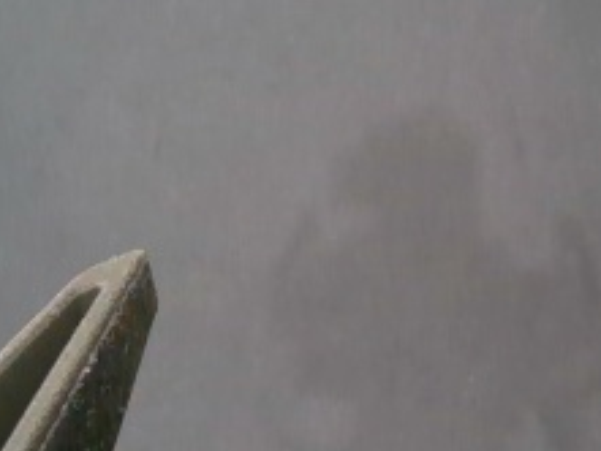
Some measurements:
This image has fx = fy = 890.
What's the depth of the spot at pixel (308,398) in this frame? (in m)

0.356m

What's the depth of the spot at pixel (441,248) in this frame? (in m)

0.368m

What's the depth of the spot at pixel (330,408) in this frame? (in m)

0.352m

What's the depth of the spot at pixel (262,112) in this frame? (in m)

0.403m

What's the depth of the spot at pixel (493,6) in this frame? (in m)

0.404m

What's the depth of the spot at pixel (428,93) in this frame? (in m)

0.394m

